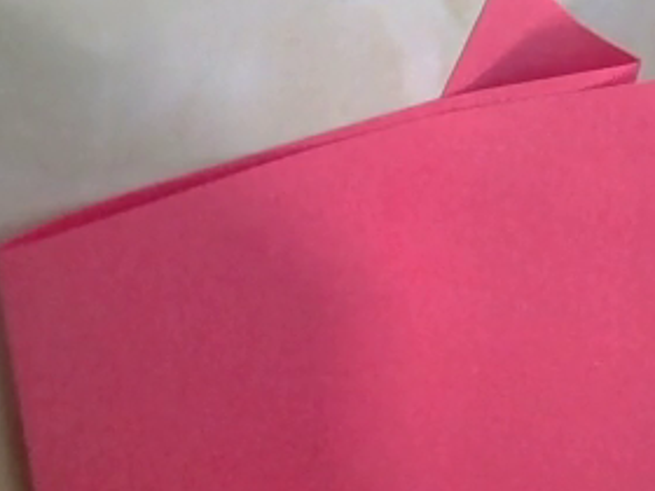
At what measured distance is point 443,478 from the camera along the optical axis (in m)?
0.086

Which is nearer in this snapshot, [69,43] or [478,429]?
[69,43]

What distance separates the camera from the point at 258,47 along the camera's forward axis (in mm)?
70

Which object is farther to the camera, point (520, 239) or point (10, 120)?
point (520, 239)

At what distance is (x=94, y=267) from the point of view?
0.063 meters

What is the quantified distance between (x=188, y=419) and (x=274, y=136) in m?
0.023

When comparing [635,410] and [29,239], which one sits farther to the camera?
[635,410]

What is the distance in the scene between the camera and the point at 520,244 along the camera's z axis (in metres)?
0.089

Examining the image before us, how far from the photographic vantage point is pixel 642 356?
94 mm

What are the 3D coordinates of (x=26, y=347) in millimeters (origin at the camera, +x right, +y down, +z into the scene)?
(-20, 7, 60)

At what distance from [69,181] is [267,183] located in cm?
1.8

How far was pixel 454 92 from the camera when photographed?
0.294 ft

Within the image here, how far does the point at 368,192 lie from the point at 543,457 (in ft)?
0.108

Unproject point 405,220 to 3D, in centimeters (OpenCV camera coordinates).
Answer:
(0.7, -0.2, 8.2)

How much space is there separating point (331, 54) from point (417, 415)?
3.3 cm

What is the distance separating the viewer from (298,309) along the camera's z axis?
7.6 cm

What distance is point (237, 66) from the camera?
0.069 metres

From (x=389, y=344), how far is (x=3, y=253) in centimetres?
3.7

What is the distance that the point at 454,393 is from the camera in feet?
0.283

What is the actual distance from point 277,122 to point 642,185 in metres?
0.041

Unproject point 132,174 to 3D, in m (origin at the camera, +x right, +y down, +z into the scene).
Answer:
(-0.013, -0.005, 0.063)
